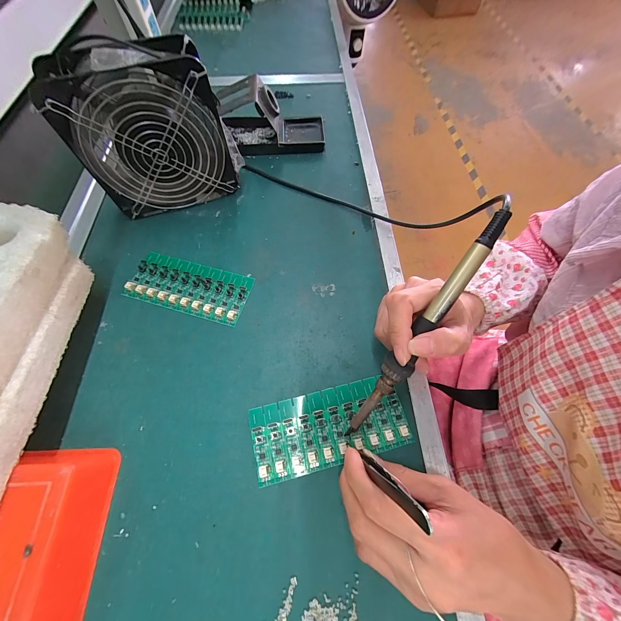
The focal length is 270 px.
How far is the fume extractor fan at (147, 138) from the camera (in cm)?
30.1
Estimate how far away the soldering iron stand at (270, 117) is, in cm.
39.9
